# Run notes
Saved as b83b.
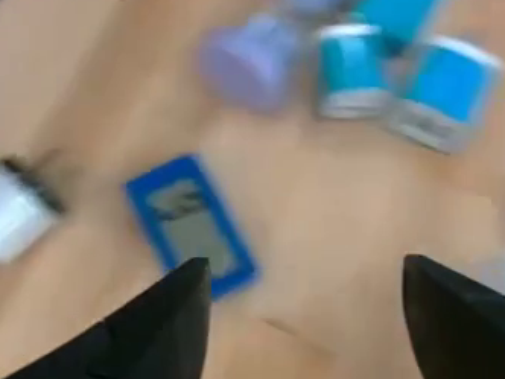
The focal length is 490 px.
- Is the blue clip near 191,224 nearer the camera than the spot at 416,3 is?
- Yes
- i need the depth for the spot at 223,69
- The depth is 22.4 cm.
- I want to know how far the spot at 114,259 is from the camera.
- Close to 21.8 cm.
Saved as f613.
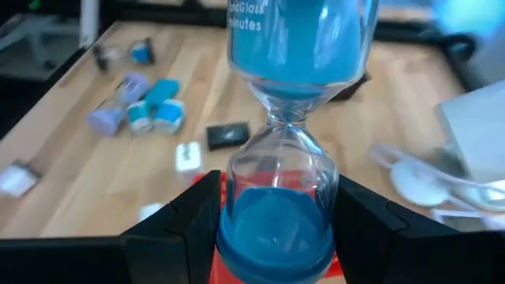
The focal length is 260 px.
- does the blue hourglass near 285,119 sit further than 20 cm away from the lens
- No
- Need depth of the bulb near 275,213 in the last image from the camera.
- Somewhere near 7.6 cm.
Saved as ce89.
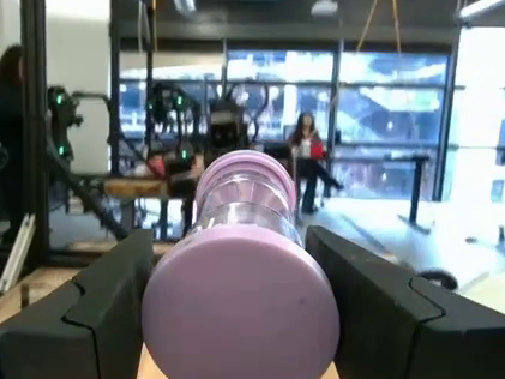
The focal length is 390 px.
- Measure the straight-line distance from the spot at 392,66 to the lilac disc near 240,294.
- approx 471.8 cm
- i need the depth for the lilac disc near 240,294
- Estimated at 8.6 cm.
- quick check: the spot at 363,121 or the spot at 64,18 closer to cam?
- Should be the spot at 64,18.
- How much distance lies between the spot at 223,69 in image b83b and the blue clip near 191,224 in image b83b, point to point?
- 7.1 cm or so.
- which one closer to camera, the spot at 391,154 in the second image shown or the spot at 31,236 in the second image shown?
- Pretty sure it's the spot at 31,236 in the second image shown.
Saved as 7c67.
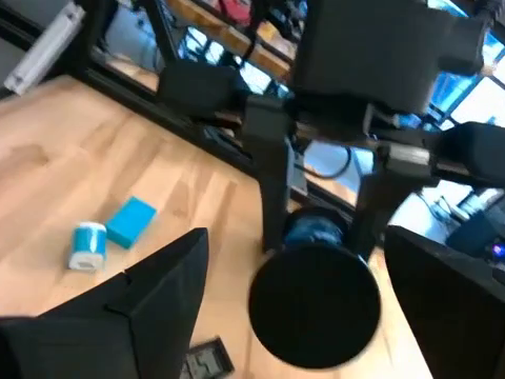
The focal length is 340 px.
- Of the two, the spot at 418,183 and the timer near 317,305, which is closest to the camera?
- The nearer one is the timer near 317,305.
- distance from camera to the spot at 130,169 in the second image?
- Somewhere near 34.3 cm.
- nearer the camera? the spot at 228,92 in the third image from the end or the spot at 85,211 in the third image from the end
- The spot at 85,211 in the third image from the end is nearer.
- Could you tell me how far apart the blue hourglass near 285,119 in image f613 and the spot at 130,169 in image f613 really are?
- Best guess: 31.9 cm.
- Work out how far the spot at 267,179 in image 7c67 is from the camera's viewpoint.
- Close to 17.7 cm.
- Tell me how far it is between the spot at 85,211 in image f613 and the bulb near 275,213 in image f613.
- That's roughly 31.5 cm.
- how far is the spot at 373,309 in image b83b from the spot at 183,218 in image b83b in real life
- It's about 9.0 cm.
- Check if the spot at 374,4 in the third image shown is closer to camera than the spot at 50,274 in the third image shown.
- No
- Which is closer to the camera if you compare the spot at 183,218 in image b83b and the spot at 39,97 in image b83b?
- The spot at 183,218 in image b83b is in front.
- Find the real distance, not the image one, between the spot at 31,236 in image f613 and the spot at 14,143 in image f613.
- roughly 16.0 cm
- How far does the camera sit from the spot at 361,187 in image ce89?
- It's 453.9 cm away.
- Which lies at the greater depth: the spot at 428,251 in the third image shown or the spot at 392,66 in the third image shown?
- The spot at 392,66 in the third image shown is the more distant one.
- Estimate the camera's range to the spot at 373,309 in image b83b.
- Around 21.0 cm.
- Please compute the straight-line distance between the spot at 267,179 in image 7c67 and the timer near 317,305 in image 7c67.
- I'd say 7.7 cm.
